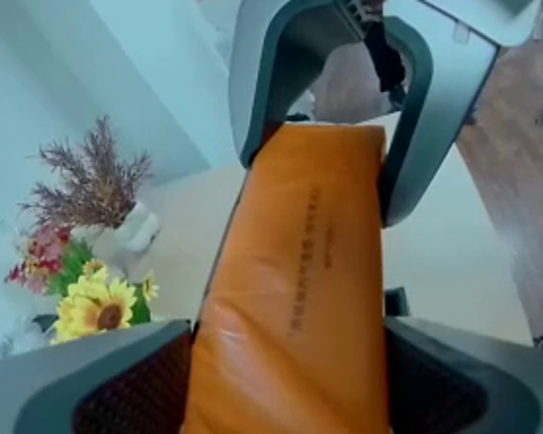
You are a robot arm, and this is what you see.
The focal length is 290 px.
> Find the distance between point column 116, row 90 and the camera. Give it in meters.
0.891
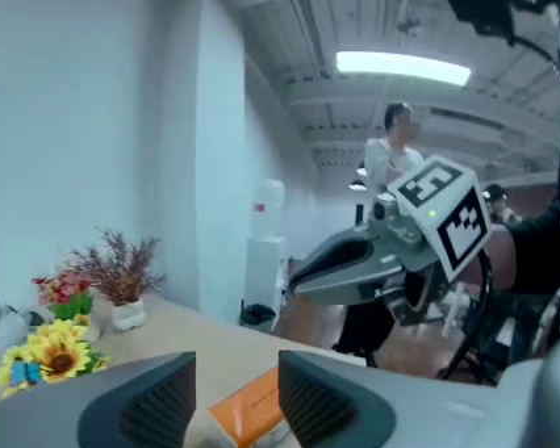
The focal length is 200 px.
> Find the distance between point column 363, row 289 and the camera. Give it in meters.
0.168
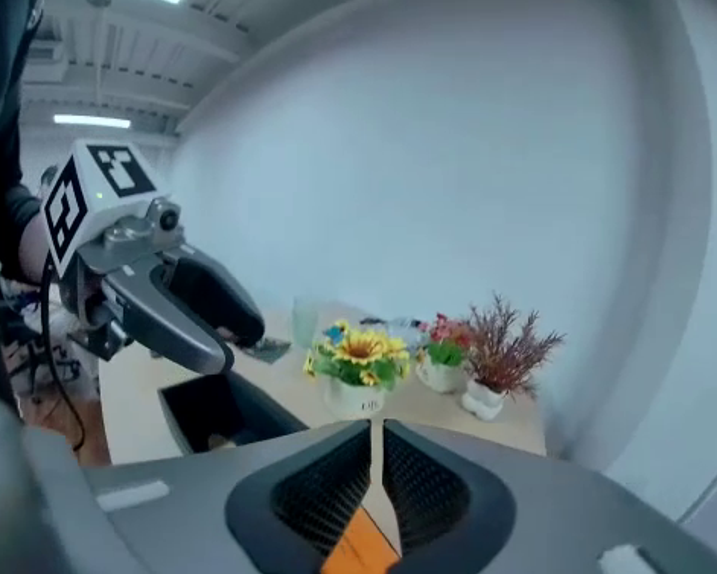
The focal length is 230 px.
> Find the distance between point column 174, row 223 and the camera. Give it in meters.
0.181
